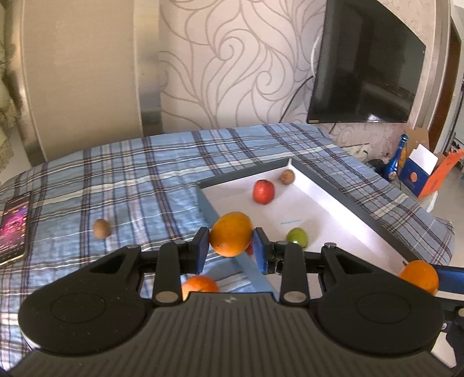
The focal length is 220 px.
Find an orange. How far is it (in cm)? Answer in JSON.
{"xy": [231, 235], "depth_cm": 14.1}
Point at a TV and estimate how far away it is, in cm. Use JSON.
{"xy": [371, 58], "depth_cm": 58.9}
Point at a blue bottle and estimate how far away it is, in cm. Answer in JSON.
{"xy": [390, 170], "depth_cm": 103.3}
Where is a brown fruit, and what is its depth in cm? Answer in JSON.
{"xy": [102, 228], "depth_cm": 23.6}
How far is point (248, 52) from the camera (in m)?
0.530
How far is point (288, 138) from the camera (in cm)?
50.3
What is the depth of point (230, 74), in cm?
55.1
